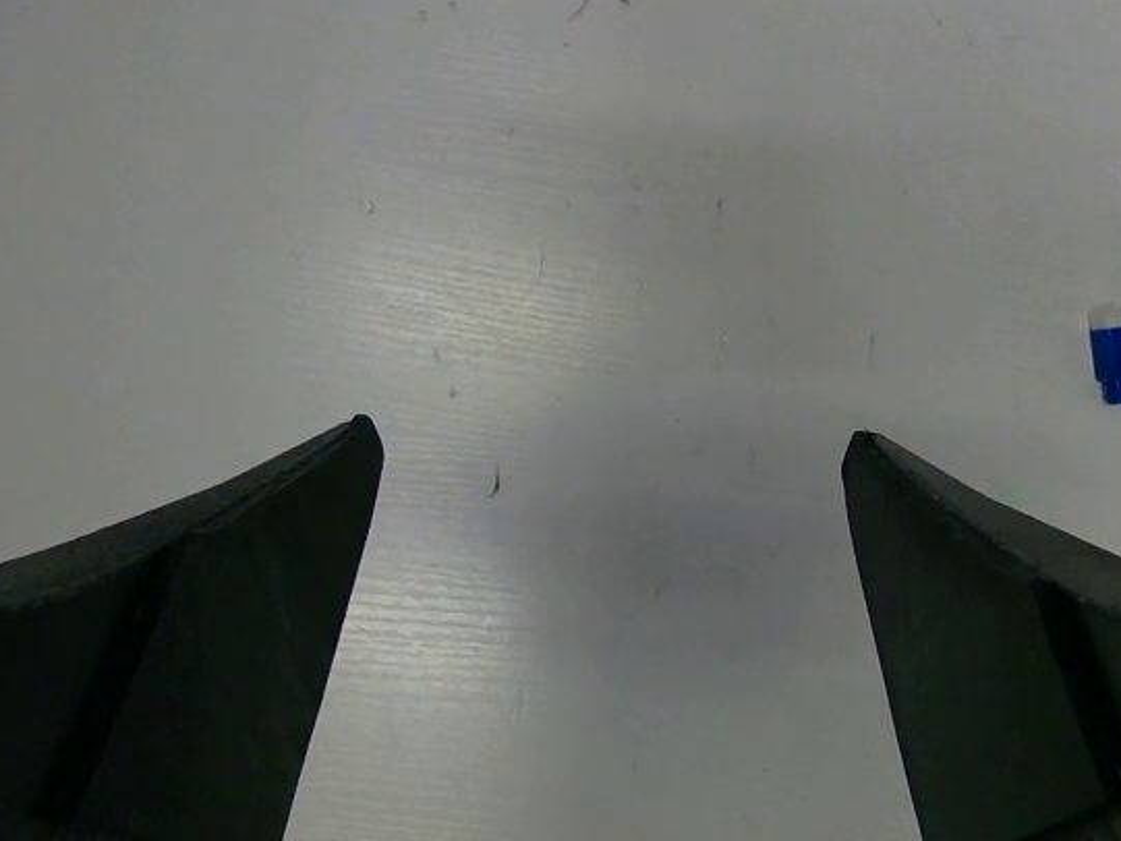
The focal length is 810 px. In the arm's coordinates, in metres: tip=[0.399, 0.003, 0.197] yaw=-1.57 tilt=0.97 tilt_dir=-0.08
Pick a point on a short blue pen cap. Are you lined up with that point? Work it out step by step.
Short blue pen cap: at (1109, 332)
Going straight down, the gripper lands at: (578, 428)
Error right in the image ≈ 0.232 m
Error up in the image ≈ 0.044 m
Image right, in the arm's axes = (cos(yaw), sin(yaw)) = (cos(-1.57), sin(-1.57)) = (0.001, -1.000)
Image up, in the arm's axes = (-sin(yaw), cos(yaw)) = (1.000, 0.001)
Move = error right * image right + error up * image up = 0.232 * (0.001, -1.000) + 0.044 * (1.000, 0.001) = (0.044, -0.232) m
Goal = tip + move = (0.399, 0.003) + (0.044, -0.232) = (0.443, -0.229) m
Length of the move = sqrt(0.044^2 + (-0.232)^2) = 0.236 m
Lined up (within 0.02 m)? 0.236 >= 0.02, so no
